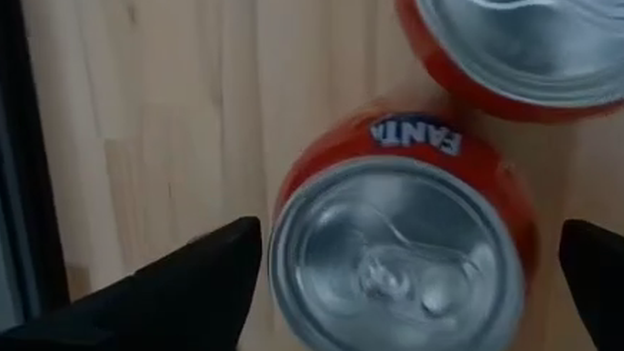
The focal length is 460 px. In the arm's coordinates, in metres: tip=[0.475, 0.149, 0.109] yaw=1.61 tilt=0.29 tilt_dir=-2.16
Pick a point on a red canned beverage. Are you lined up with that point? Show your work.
Red canned beverage: at (404, 251)
Where the gripper would land: (416, 242)
Offset right in the picture ≈ 0.000 m
Offset up in the picture ≈ 0.005 m
Picture right, in the arm's axes = (cos(yaw), sin(yaw)) = (cos(1.61), sin(1.61)) = (-0.039, 0.999)
Picture up, in the arm's axes = (-sin(yaw), cos(yaw)) = (-0.999, -0.039)
Move = offset right × picture right + offset up × picture up = 0.000 × (-0.039, 0.999) + 0.005 × (-0.999, -0.039) = (-0.005, 0.000) m
Target = tip + move = (0.475, 0.149) + (-0.005, 0.000) = (0.470, 0.149) m
Distance to move = √((-0.005)² + 0.000²) = 0.005 m
Lined up (within 0.02 m)? 0.005 < 0.02, so yes
